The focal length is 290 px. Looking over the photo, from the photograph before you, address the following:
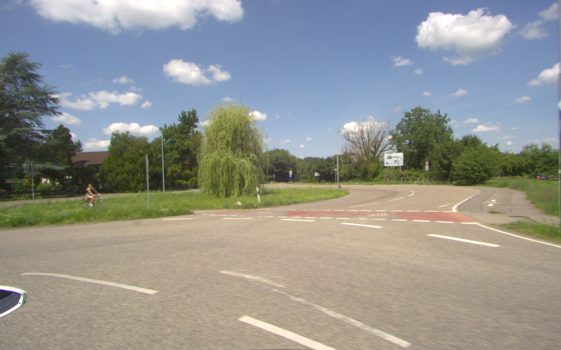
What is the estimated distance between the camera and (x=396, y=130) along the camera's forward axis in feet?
207

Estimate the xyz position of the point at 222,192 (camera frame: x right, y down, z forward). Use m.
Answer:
(-5.60, 1.11, 27.47)

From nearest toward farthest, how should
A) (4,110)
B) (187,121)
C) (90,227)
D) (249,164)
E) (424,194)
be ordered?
(90,227)
(424,194)
(249,164)
(4,110)
(187,121)

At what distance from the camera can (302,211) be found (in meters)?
15.2

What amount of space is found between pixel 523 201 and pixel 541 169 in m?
46.5

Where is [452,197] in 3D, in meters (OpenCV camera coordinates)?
(11.77, 1.10, 19.72)

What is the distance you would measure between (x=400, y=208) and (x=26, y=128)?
125ft

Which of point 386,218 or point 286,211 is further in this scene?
point 286,211

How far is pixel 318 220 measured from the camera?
10.9m

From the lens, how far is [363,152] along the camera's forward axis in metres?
68.1

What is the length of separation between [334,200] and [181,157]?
1784 inches

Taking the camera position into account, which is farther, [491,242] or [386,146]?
[386,146]

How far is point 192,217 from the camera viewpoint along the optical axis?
1377 centimetres

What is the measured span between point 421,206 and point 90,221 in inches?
640

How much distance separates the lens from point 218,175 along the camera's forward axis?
26595 mm

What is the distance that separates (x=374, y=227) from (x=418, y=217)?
2982 mm

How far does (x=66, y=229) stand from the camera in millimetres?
11051

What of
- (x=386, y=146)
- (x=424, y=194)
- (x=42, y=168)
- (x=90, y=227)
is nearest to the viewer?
(x=90, y=227)

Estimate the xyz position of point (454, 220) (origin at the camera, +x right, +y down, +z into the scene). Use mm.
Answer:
(5930, 1313, 9787)

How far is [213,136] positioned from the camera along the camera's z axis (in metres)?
28.2

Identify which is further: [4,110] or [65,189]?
[65,189]

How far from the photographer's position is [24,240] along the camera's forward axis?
27.7ft

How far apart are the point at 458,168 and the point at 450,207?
900 inches
